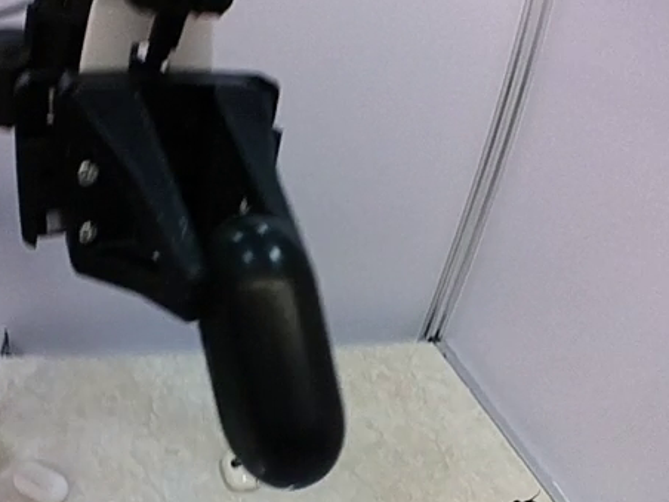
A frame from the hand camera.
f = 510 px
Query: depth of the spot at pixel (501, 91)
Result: It's roughly 0.742 metres from the lens.
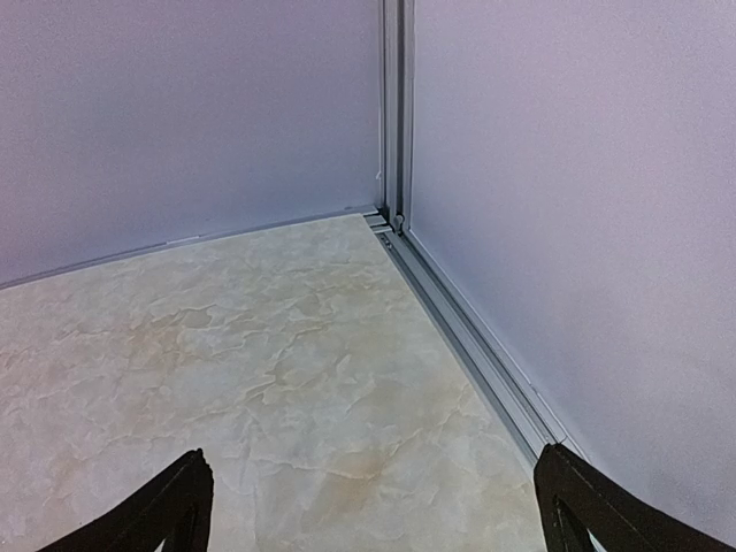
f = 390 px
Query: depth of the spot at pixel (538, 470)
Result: It's roughly 0.093 metres from the lens.
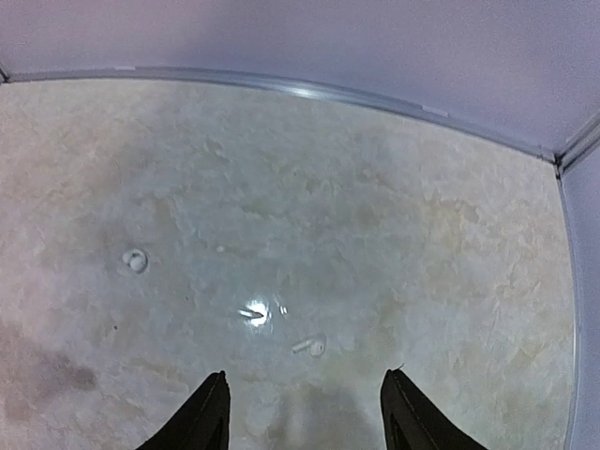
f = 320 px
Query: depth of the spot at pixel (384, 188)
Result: It's roughly 0.368 metres from the lens.
